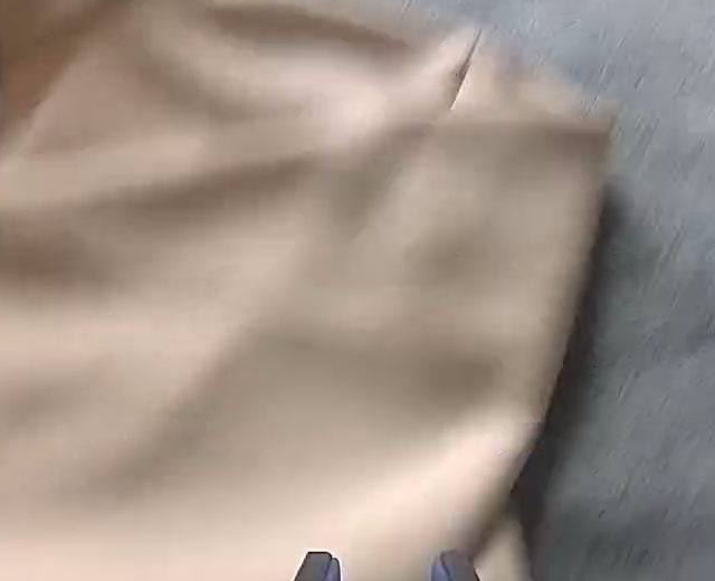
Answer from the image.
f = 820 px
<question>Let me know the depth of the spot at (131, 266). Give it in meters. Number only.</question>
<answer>0.189</answer>
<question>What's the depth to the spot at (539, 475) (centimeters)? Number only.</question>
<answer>19.3</answer>
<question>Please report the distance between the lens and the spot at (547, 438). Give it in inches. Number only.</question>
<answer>7.8</answer>
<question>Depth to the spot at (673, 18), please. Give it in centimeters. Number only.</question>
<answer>29.9</answer>
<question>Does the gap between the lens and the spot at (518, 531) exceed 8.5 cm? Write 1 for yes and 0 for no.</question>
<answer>1</answer>
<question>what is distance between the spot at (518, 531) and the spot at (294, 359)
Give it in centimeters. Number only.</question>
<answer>6.4</answer>
